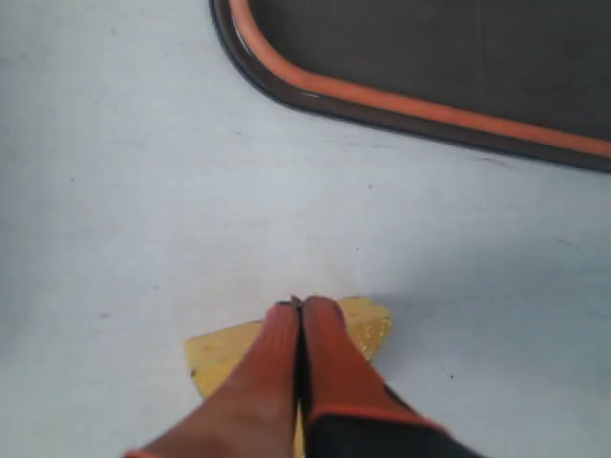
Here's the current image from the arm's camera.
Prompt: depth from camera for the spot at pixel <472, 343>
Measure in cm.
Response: Roughly 19.7 cm.

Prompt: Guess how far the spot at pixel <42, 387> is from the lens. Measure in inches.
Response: I'd say 6.3 in.

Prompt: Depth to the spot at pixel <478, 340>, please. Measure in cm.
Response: 19.8 cm from the camera.

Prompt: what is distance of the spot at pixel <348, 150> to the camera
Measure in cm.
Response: It's roughly 18.0 cm from the lens.

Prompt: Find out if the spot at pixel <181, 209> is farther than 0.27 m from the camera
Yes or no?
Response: No

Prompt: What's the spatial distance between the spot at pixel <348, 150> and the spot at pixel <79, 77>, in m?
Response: Somewhere around 0.096 m.

